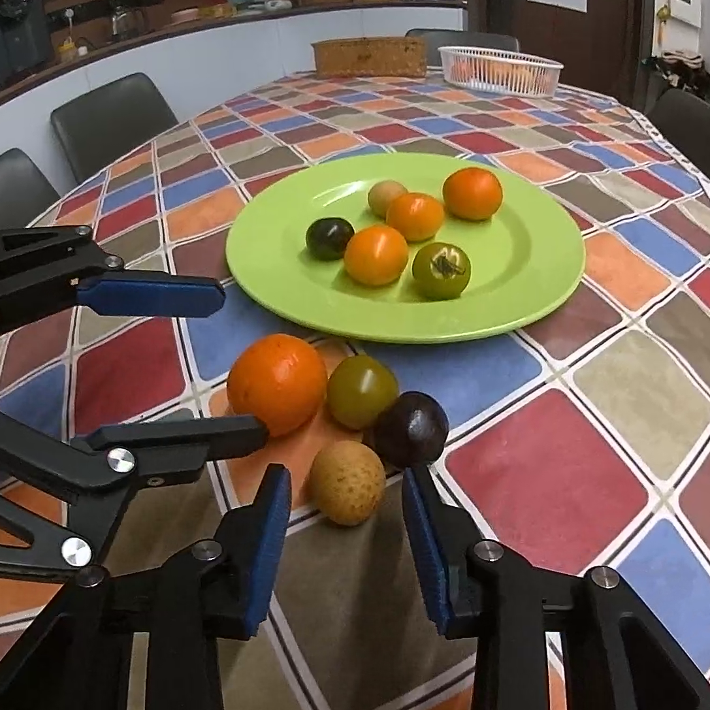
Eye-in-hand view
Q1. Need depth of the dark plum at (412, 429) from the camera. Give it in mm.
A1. about 134 mm

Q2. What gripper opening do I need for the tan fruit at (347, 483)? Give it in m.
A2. about 0.027 m

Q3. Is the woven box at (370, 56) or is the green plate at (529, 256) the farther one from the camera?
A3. the woven box

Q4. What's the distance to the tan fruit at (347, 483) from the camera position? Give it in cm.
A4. about 12.2 cm

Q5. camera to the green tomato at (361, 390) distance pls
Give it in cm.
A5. about 14.5 cm

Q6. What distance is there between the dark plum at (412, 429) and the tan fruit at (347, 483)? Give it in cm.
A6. about 2.9 cm

